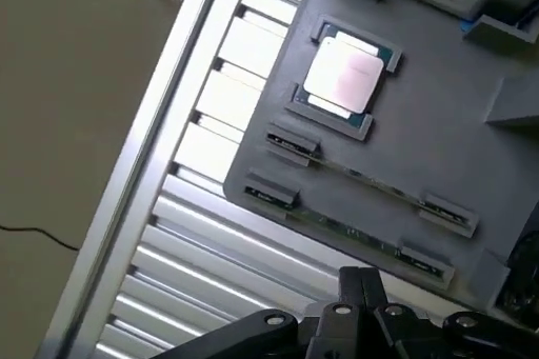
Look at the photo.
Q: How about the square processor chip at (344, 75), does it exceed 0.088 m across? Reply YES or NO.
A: NO.
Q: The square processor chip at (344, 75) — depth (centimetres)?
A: Maybe 26.2 cm.
